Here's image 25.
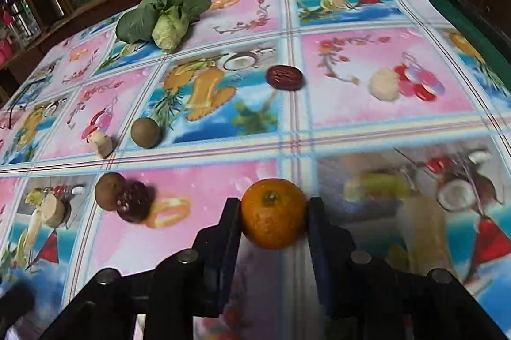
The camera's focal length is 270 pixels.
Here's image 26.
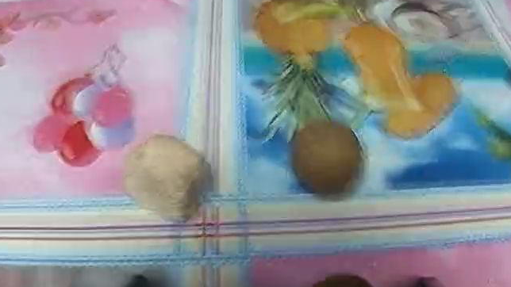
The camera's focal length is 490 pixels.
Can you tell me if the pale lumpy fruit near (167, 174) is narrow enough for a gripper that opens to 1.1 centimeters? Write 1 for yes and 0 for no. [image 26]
0

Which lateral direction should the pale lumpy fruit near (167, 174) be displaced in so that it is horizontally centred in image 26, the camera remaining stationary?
Right

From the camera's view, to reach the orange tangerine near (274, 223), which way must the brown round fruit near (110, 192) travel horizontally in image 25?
Right

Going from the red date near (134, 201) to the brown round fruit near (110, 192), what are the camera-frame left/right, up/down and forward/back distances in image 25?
Left: 1.8 centimeters, up: 0.4 centimeters and forward: 0.1 centimeters

